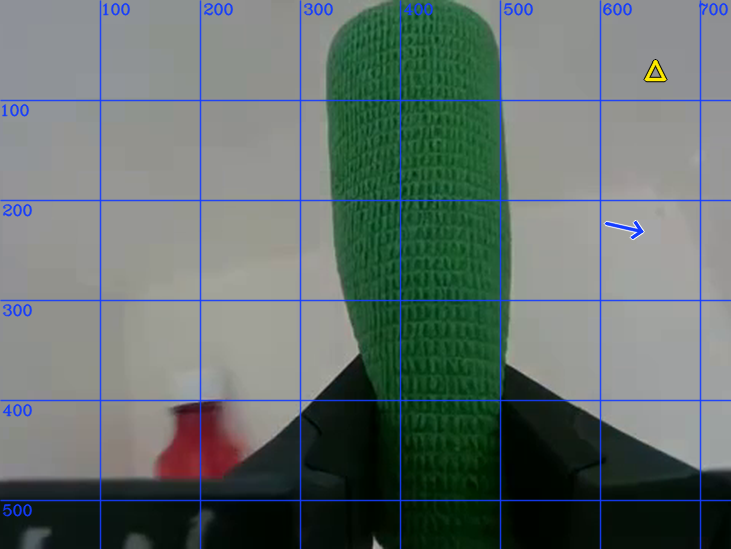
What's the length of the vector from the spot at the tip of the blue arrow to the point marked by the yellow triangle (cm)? Approx. 10.1 cm.
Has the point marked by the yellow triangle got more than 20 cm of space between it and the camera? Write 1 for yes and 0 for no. 1
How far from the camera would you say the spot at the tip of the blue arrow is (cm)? Approx. 26.2 cm.
